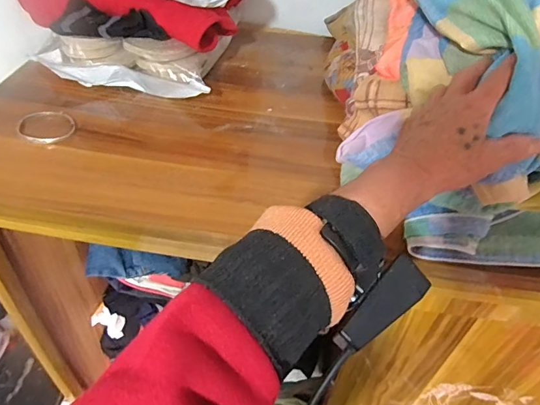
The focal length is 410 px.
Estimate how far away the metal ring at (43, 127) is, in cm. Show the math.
Edges: (17, 128), (76, 127)
Actual size ~ 7.9 cm
Apparent size = sqrt((76 - 17)**2 + (128 - 127)**2) = 59 px
Depth = focal length * actual size / apparent size = 410 * 7.9 / 59 = 54.9 cm
